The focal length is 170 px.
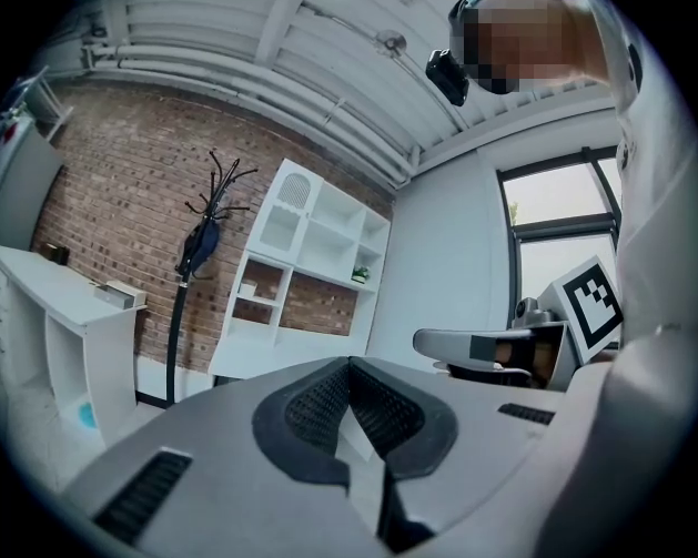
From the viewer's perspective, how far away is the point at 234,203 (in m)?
1.070

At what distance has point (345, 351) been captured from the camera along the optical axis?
1.288m

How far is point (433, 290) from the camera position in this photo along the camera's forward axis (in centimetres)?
135.6

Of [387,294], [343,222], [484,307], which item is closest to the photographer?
[484,307]

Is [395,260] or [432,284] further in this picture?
[395,260]

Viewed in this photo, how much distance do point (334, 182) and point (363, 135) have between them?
1.751 feet

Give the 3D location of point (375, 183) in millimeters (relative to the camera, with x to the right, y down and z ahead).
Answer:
(332, -1177, 1888)

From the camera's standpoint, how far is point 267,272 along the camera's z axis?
121.4 centimetres

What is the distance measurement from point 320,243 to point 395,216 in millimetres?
1118

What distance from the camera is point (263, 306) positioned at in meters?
1.195

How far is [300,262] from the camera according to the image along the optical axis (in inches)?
51.02

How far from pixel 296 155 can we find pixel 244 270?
1163mm

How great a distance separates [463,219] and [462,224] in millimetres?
56

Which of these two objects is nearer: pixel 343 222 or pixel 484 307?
pixel 484 307

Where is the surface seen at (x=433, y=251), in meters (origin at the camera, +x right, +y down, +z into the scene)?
(0.778, -0.253, 1.446)

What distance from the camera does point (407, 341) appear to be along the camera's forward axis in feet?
4.644

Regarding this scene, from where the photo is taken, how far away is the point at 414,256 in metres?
1.607

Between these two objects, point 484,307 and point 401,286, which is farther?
point 401,286

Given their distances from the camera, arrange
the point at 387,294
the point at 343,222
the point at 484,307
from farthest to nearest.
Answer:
the point at 387,294, the point at 343,222, the point at 484,307

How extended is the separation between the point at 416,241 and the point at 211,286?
1.841 meters

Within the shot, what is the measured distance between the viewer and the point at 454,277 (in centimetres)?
122.8

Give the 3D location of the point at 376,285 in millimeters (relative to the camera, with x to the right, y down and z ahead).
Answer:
(236, 57, 1417)

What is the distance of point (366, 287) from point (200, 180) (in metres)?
1.571
